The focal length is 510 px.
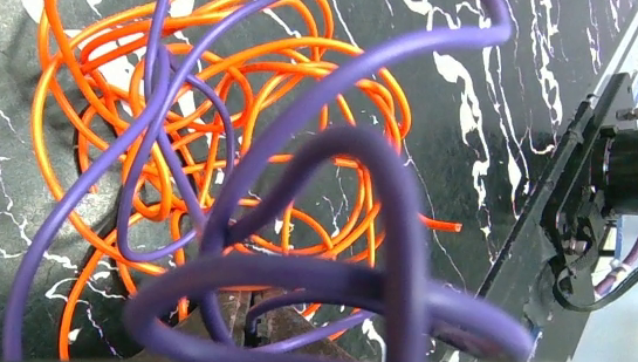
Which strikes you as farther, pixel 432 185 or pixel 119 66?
pixel 432 185

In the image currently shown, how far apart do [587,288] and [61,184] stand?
0.38 metres

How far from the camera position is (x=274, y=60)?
0.571 feet

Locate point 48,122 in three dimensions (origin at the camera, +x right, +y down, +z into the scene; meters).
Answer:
(-0.061, -0.013, 0.109)

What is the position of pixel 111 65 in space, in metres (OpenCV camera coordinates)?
(-0.050, -0.028, 0.120)

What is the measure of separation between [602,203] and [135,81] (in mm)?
362

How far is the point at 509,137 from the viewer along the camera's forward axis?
0.29 metres

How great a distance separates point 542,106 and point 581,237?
9.6cm

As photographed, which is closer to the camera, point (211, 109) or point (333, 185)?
point (211, 109)

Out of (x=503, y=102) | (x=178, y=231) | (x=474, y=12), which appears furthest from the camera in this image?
(x=503, y=102)

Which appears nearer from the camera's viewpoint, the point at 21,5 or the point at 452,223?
the point at 21,5

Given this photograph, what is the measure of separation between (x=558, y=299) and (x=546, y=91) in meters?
0.14

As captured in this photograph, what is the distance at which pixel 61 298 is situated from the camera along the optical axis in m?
0.11

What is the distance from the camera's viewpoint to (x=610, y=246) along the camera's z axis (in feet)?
1.38

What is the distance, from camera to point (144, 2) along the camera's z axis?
0.13 meters

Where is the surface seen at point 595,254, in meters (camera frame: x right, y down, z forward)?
(0.195, 0.053, 0.381)

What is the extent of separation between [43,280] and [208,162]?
0.172 ft

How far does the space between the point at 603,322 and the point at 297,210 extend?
370mm

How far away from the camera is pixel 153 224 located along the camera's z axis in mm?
127

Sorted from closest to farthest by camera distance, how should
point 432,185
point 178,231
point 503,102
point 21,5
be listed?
point 21,5
point 178,231
point 432,185
point 503,102

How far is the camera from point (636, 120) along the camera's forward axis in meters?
0.47

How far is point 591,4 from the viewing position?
40.6 cm

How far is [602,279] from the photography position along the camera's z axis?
40.8 cm
